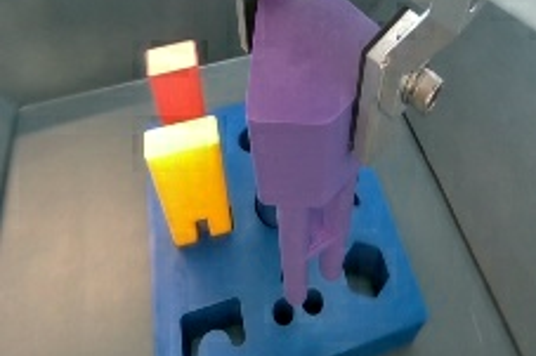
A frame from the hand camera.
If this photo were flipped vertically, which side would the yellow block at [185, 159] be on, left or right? left
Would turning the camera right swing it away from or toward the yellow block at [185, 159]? away from
